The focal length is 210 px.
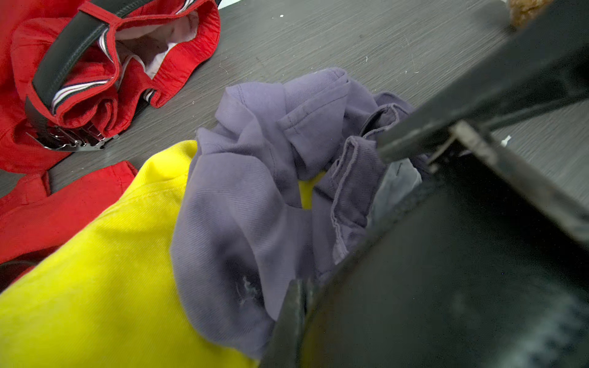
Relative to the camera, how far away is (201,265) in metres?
0.127

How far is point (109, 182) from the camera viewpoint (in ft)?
0.877

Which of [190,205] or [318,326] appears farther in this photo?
[190,205]

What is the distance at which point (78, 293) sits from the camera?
0.121 m

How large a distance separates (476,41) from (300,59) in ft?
1.068

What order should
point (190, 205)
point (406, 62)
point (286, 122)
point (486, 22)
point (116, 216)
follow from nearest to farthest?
point (190, 205)
point (116, 216)
point (286, 122)
point (406, 62)
point (486, 22)

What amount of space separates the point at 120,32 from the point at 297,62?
0.831 feet

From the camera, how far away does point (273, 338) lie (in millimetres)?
63

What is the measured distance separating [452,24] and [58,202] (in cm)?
68.7

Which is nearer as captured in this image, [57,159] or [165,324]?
[165,324]

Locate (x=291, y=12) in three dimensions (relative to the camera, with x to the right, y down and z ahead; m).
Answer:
(-0.019, -0.332, 0.445)

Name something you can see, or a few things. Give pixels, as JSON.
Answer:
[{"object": "crumpled purple trousers", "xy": [255, 178]}]

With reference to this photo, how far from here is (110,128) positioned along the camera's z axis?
1.003 feet

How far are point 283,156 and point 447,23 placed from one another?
44.5cm

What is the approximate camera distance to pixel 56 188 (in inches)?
11.74

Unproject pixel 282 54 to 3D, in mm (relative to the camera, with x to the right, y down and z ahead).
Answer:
(-33, -217, 391)

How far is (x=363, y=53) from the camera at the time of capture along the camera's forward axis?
38.3 centimetres

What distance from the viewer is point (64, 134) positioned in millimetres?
260
